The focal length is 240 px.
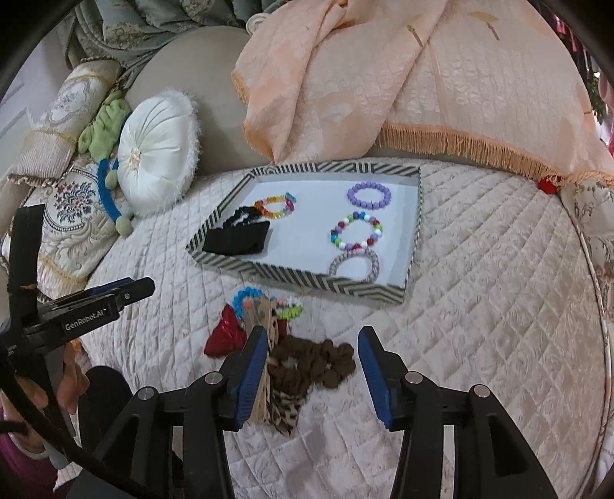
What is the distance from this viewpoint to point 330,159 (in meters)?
0.452

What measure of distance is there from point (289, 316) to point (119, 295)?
0.176 m

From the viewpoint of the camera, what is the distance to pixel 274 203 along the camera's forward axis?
15.94 inches

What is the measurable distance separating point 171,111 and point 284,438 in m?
0.710

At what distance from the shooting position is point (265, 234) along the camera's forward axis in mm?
336

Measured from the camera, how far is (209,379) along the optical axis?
74 millimetres

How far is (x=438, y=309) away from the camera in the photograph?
21.9 cm

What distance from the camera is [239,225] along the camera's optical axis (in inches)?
13.57

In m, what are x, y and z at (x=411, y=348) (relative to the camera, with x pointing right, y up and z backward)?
(0.099, -0.073, -0.204)

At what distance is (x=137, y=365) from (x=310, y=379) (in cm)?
27.7

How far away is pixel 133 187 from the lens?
524mm

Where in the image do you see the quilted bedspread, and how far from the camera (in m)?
(479, 307), 0.203 m

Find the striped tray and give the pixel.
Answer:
[412, 230]

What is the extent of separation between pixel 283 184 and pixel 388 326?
0.336 meters

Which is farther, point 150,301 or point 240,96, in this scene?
point 240,96

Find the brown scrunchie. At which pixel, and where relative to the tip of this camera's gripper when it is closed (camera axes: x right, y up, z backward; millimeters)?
(320,362), offset (9, -42, -66)

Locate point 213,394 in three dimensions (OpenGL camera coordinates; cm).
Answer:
(-3.2, -4.1, -6.8)

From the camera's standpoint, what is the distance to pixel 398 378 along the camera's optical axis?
0.076 m

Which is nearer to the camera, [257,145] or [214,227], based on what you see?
[214,227]

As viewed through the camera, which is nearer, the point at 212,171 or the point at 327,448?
the point at 327,448
